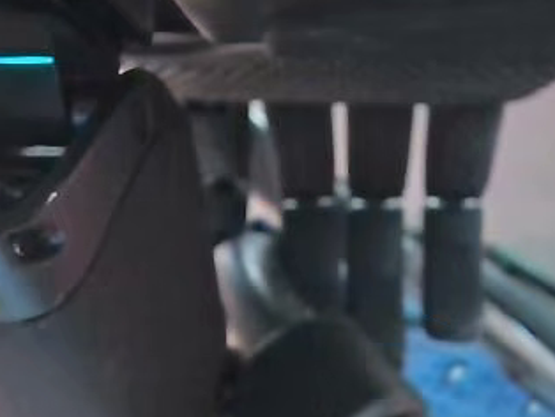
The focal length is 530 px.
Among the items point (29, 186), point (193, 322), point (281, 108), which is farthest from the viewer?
point (281, 108)

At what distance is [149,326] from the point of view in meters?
0.069

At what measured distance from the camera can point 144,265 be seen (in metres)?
0.067

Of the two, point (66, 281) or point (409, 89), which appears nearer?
point (66, 281)

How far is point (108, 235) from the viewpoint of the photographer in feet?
0.202

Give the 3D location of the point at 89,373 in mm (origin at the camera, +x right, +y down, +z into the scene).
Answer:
(-22, 20, 62)

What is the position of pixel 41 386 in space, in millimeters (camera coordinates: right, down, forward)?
(-28, 21, 62)

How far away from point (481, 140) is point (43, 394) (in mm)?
102

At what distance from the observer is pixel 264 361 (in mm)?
94

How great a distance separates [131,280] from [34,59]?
0.084 feet

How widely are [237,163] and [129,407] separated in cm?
6.5

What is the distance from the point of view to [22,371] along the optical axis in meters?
0.061

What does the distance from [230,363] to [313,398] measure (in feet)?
0.055

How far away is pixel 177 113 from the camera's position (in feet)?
0.236

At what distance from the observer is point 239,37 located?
0.213 feet

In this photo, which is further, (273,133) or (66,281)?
(273,133)

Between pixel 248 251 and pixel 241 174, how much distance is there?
0.018 meters

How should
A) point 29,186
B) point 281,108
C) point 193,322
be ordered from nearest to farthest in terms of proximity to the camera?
point 29,186
point 193,322
point 281,108

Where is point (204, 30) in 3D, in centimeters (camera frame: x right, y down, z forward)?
(-0.9, -2.1, 6.7)

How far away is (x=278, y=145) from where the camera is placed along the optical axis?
122mm

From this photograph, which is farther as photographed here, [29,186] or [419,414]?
[419,414]

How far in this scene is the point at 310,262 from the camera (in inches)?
4.81

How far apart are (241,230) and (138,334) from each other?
0.059 m
